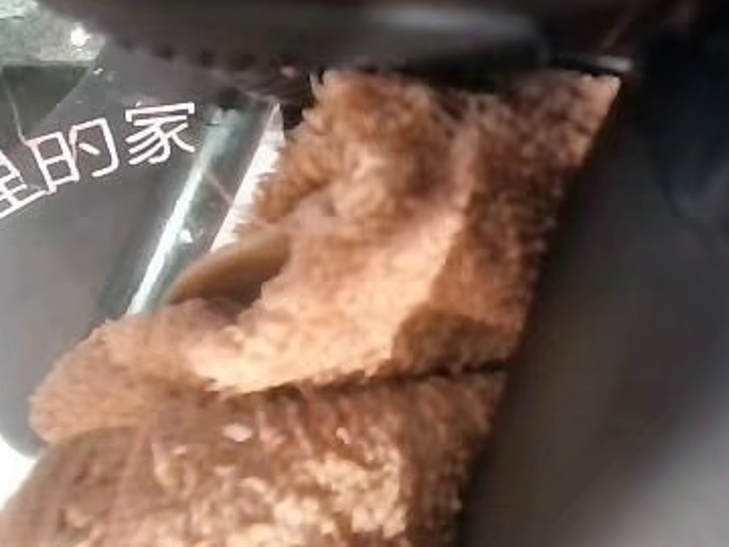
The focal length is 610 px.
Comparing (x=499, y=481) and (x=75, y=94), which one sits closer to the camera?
(x=499, y=481)

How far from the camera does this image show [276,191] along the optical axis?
0.08m

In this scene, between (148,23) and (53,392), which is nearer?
(148,23)

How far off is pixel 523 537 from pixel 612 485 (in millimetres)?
13

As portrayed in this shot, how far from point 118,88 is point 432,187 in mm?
208

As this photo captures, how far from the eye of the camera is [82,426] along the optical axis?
8.9cm

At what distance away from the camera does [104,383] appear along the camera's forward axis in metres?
0.09

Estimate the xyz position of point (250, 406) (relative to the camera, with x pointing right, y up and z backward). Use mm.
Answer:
(-14, -16, -77)

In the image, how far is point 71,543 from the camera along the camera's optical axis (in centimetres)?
8.0

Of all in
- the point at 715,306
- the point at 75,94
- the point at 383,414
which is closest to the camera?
the point at 715,306

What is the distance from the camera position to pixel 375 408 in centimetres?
7.7

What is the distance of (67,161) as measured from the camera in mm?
249

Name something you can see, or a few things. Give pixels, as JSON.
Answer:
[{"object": "cloth", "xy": [266, 513]}]

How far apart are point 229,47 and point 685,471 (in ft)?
0.21

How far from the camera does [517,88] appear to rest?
7.1 centimetres

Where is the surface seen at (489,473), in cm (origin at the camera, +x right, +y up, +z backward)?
(1.5, -2.4, -7.4)

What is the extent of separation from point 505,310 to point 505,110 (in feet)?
0.08

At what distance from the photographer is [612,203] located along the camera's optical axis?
6.1 cm
